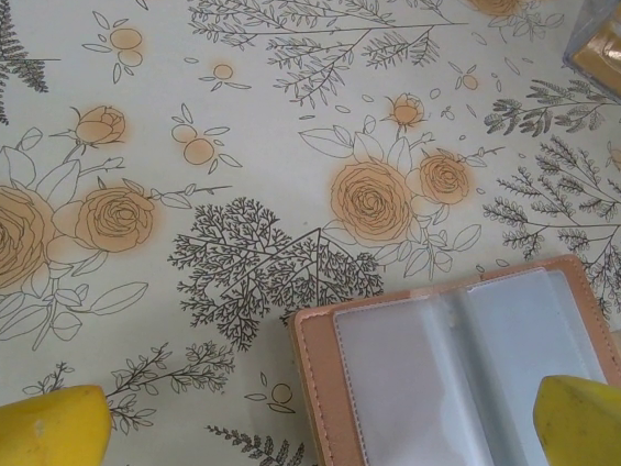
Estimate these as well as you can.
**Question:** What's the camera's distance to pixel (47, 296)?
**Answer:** 14.7 centimeters

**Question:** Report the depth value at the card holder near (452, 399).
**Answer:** 16.7 centimeters

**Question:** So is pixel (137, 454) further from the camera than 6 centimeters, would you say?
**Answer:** yes

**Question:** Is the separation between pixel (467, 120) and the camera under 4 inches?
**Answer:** no

